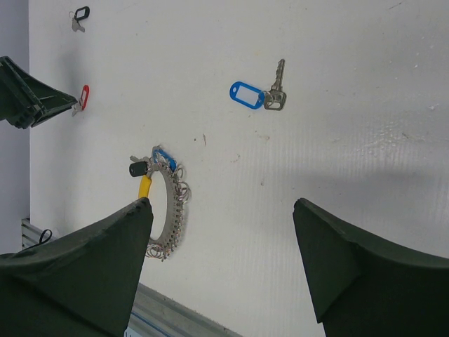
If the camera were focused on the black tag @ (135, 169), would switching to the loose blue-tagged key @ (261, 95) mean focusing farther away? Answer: no
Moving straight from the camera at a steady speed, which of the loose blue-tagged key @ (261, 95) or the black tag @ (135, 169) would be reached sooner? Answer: the loose blue-tagged key
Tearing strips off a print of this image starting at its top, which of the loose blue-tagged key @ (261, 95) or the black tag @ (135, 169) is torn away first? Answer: the loose blue-tagged key
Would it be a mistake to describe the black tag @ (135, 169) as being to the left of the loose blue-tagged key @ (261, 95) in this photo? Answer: no
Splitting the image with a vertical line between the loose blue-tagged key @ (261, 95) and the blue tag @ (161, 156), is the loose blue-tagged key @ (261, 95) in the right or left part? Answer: right
